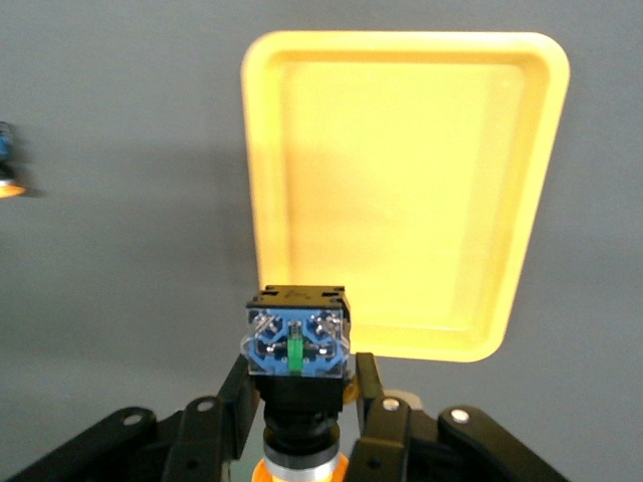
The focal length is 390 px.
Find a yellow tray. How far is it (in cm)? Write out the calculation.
Pixel: (400, 145)
Edge pixels: (402, 357), (405, 33)
Size in the image = √((405 − 402)² + (357 − 33)²) = 324 px
Real size ≈ 33.4 cm
Distance = focal length × real size / size in the image = 390 × 33.4 / 324 = 40.2 cm
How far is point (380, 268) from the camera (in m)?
0.431
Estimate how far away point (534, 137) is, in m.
0.332
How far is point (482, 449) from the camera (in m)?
0.094
